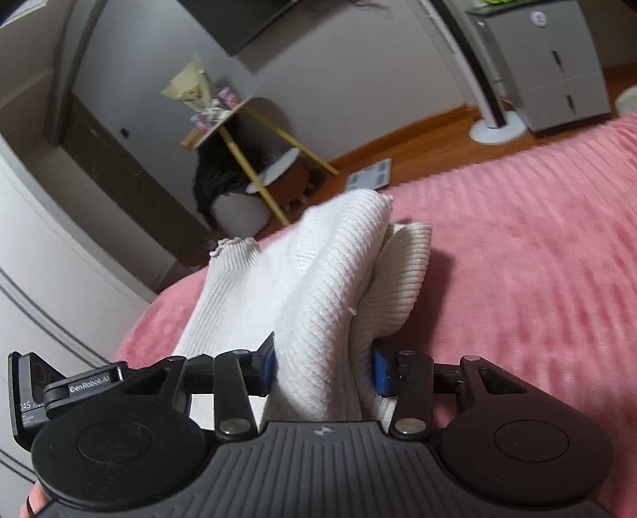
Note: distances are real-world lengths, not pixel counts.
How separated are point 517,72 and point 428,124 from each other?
0.72 m

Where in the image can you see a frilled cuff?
(233, 245)

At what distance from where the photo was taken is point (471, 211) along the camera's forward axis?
207 millimetres

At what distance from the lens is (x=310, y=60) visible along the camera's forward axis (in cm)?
131.2

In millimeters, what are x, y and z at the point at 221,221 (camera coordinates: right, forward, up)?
(-654, 1853, 308)

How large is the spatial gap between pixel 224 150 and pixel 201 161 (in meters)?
0.21

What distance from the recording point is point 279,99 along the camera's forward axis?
5.050 ft

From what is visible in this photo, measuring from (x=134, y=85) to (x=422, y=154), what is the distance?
2.05 meters

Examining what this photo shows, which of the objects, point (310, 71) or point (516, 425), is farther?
point (310, 71)

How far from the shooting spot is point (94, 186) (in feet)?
8.38

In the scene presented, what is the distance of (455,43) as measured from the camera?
822 mm

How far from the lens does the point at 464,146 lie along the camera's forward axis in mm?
1154

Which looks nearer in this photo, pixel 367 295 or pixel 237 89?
pixel 367 295

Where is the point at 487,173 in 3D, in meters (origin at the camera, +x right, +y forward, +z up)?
(0.148, 0.225, 0.085)

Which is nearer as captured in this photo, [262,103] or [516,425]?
[516,425]

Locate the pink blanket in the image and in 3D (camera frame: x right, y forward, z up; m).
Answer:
[517, 247], at (0.126, 0.161, 0.013)

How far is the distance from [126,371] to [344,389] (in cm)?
15.2

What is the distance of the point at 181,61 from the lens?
4.565 feet

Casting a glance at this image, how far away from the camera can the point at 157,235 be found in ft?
9.68

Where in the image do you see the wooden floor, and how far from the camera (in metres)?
(418, 135), 1.462 metres
